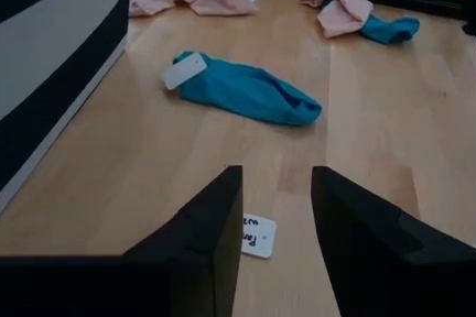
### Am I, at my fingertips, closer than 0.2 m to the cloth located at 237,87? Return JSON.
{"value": false}

